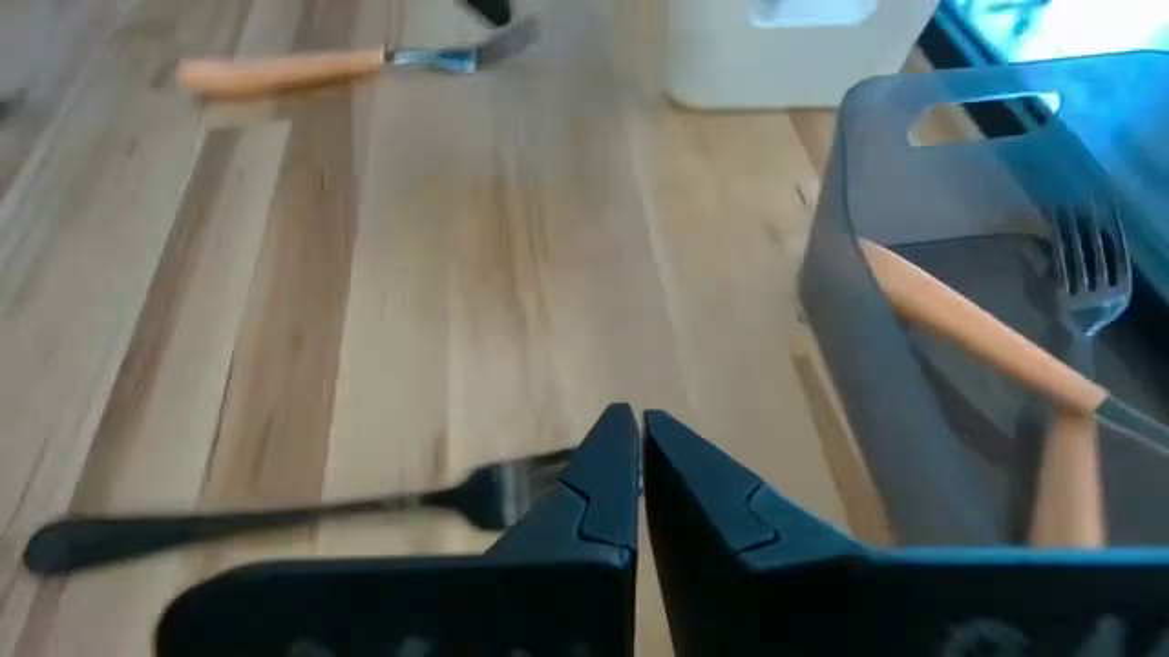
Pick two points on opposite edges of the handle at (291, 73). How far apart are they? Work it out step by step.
Real size ≈ 11.0 cm
Opposite edges: (178, 80), (380, 68)
Apparent size = √((380 − 178)² + (80 − 68)²) = 202 px
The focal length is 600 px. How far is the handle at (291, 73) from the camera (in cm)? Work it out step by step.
Depth = focal length × real size ÷ apparent size = 600 × 11.0 ÷ 202 = 32.7 cm
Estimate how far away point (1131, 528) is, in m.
0.194
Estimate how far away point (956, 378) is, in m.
0.229
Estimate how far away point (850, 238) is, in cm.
19.2
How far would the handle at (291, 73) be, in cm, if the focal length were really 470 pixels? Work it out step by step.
Depth = focal length × real size ÷ apparent size = 470 × 11.0 ÷ 202 = 25.6 cm
